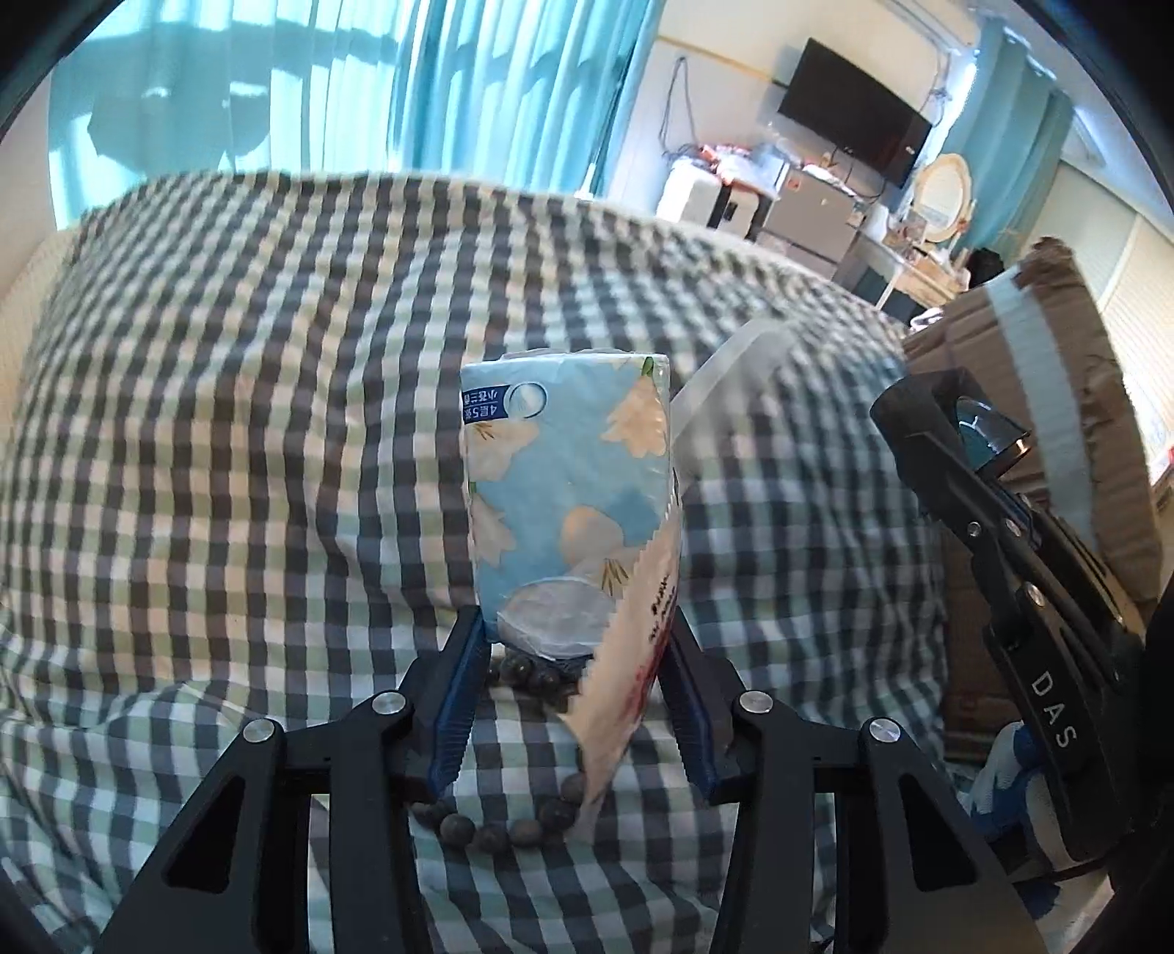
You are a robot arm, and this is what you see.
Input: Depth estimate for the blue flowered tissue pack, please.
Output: 3.7 inches.
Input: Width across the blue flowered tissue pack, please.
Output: 1.7 inches.
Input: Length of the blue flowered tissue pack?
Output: 2.6 inches.
